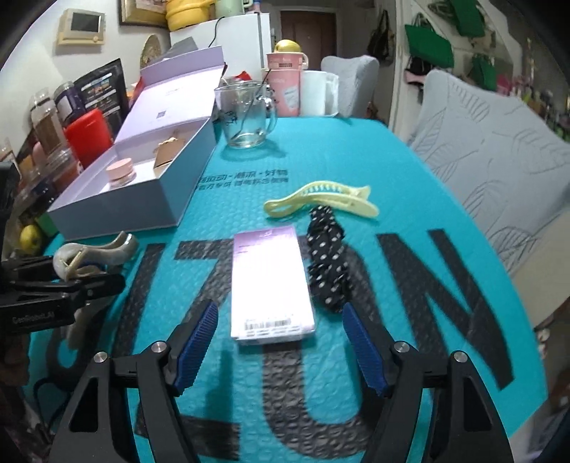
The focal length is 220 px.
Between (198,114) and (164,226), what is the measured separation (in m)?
0.239

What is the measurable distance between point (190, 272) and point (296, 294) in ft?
0.302

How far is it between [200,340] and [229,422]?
0.059m

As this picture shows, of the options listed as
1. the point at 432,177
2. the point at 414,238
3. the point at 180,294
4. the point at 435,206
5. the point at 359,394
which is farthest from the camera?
the point at 432,177

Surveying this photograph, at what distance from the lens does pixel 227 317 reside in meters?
0.142

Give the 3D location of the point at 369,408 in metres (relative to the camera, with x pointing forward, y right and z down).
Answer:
(0.092, 0.051, 0.095)

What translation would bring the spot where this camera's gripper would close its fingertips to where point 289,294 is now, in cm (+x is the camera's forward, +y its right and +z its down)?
(0.6, 0.4, -0.5)

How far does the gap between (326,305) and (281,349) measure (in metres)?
0.040

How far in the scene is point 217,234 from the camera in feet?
0.650

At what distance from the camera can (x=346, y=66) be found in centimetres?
60.2

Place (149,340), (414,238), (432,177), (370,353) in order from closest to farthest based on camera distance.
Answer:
(370,353) → (149,340) → (414,238) → (432,177)

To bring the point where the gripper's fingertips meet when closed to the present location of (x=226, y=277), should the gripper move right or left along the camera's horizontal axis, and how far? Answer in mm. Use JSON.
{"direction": "left", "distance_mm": 43}

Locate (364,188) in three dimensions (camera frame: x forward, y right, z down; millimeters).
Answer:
(206, 85, -55)

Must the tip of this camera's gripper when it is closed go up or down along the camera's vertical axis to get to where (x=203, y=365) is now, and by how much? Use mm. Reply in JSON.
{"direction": "down", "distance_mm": 41}

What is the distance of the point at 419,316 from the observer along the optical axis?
0.422 ft

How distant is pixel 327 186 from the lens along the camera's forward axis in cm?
21.1

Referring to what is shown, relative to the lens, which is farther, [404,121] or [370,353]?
[404,121]

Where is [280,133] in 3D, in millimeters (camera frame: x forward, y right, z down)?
(375, 0, -204)

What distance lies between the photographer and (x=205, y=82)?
35.6 cm

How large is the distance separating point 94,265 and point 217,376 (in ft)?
0.467

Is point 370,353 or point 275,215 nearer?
point 370,353

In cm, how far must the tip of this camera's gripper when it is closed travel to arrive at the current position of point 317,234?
6.2

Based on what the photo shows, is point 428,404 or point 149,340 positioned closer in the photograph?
point 428,404

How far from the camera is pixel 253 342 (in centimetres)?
12.1

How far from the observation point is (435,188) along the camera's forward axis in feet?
0.770

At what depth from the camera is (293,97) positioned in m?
0.420

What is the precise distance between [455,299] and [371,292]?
0.254 feet
